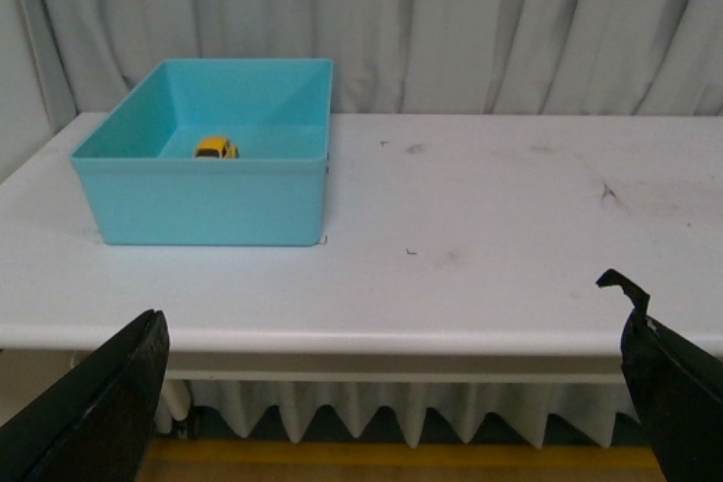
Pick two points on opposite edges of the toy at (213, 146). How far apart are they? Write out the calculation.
Actual span ≈ 5.0 cm
Edges: (196, 146), (237, 146)
Span in the image = 237 - 196 = 41 px
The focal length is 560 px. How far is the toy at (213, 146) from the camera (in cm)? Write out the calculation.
Depth = focal length · actual span / span in the image = 560 · 5.0 / 41 = 68.3 cm
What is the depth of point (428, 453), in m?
0.956
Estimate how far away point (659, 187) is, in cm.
65.2
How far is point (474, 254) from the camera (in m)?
0.547
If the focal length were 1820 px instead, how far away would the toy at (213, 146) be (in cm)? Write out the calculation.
Depth = focal length · actual span / span in the image = 1820 · 5.0 / 41 = 222.0 cm
